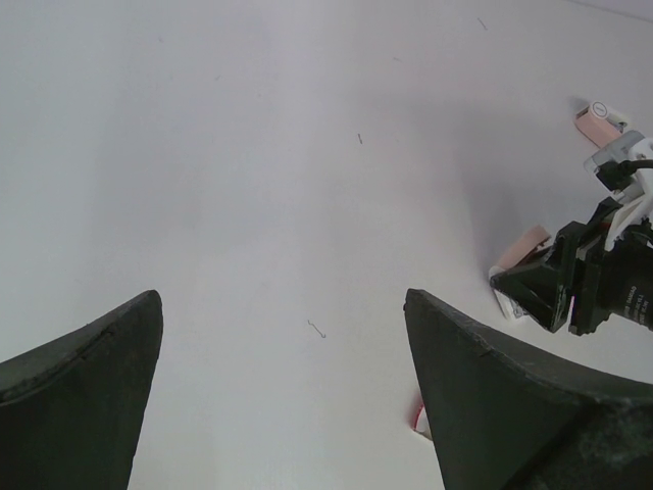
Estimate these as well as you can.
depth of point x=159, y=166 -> 40.3 cm
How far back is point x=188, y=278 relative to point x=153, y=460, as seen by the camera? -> 5.2 cm
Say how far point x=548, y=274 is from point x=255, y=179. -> 27.5 cm
